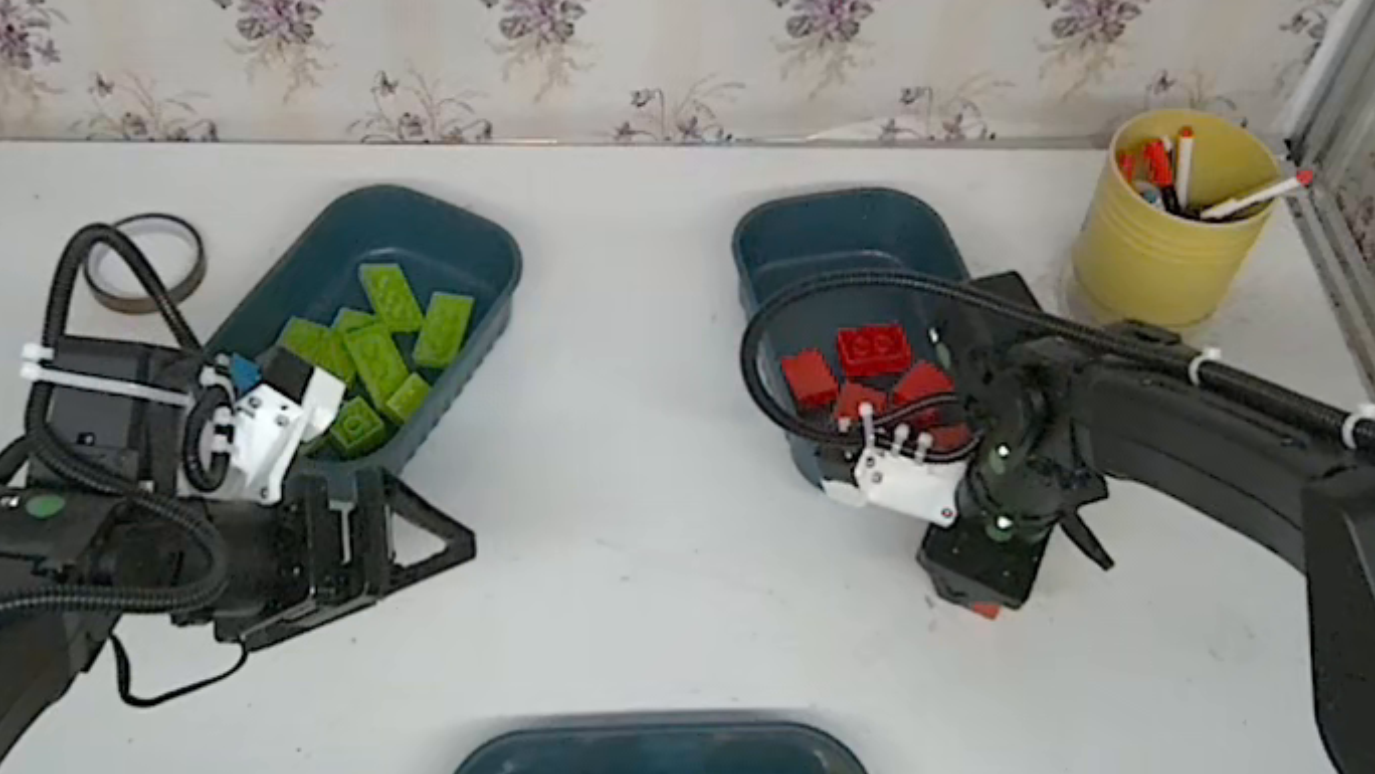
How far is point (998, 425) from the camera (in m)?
0.763
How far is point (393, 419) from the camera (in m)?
1.030
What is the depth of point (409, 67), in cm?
121.9
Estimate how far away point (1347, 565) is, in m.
0.523
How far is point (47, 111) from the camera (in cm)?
124.0
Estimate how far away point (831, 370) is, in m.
1.079
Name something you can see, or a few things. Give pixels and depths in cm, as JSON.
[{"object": "green lego brick", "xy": [386, 286], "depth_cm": 112.2}, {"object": "green lego brick upright", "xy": [437, 336], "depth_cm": 109.5}]
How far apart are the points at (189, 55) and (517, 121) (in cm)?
27.5
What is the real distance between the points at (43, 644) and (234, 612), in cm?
16.4
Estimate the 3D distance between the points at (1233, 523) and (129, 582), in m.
0.469
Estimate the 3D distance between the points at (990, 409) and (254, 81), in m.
0.707
